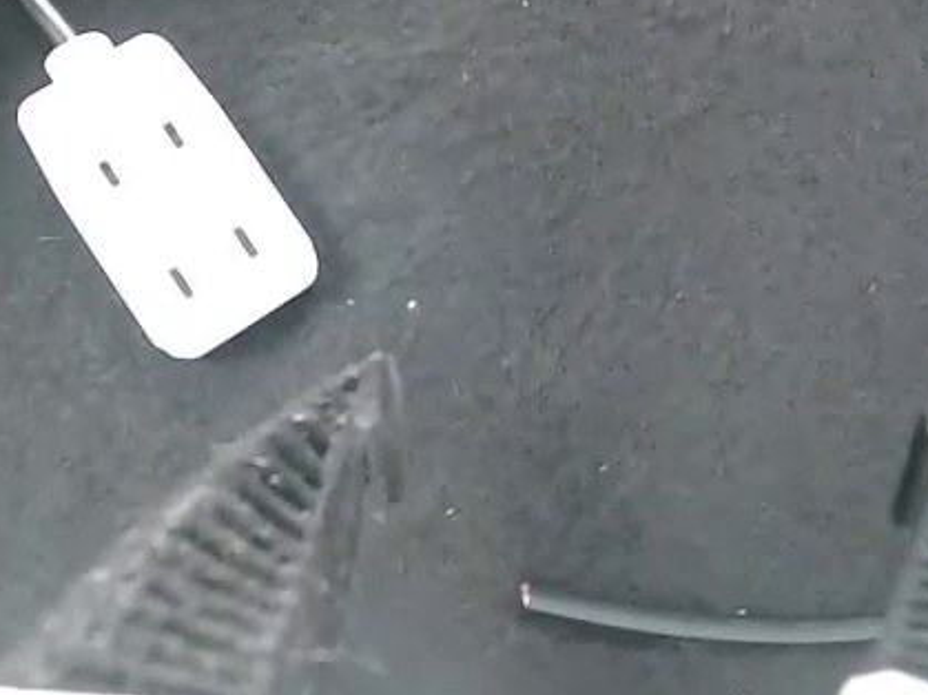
(1) What's the end-to-end length of the white outlet socket?
A) 3.9 inches
B) 6.7 inches
C) 1.3 inches
D) 2.3 inches
Solution: D)
(2) Tell me if the white outlet socket would slide into a 2.6 inches opening without touching the sides.
A) Yes
B) No
Solution: A)
